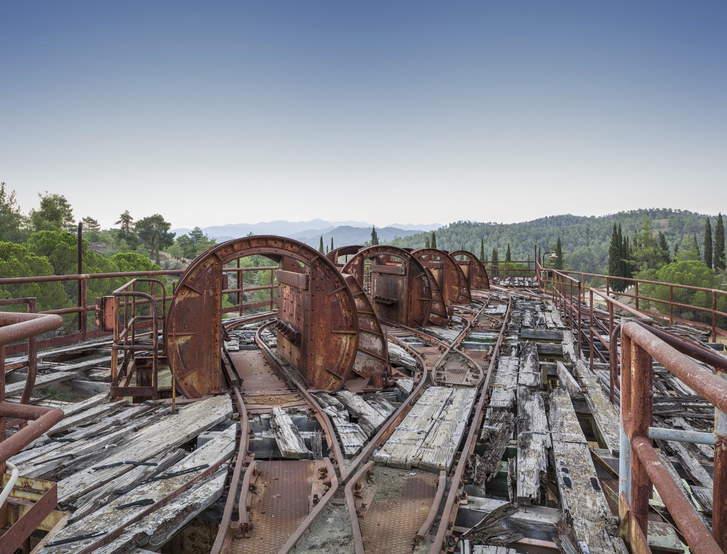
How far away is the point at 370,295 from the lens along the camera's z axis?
15195mm

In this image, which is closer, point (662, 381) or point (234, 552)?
point (234, 552)

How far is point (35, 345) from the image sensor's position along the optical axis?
2.35 m

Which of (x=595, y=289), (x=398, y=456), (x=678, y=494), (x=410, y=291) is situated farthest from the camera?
(x=410, y=291)

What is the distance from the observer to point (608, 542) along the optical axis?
10.5ft

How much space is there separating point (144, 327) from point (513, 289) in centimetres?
1950

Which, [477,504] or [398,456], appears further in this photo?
[398,456]

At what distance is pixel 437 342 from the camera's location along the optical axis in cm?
1091

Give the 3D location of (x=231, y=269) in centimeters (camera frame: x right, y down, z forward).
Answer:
(-317, -18, 1145)

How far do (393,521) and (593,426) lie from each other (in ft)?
11.8

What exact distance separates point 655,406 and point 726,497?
483cm

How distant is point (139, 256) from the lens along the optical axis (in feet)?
125

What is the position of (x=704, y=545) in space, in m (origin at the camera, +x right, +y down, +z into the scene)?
(1.25, 0.99, 1.76)

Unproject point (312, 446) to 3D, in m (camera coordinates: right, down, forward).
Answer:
(-0.55, 1.83, 5.17)

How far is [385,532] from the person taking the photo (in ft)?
12.0

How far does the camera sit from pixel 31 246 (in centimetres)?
2888

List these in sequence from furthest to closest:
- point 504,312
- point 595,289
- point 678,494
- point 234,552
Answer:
point 504,312 → point 595,289 → point 234,552 → point 678,494

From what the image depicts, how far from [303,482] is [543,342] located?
8.22 metres

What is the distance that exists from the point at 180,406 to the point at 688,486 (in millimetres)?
5683

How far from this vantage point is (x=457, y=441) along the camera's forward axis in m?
5.14

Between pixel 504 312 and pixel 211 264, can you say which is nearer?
pixel 211 264

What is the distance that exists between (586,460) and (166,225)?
83.3 meters

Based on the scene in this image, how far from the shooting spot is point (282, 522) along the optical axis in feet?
12.4
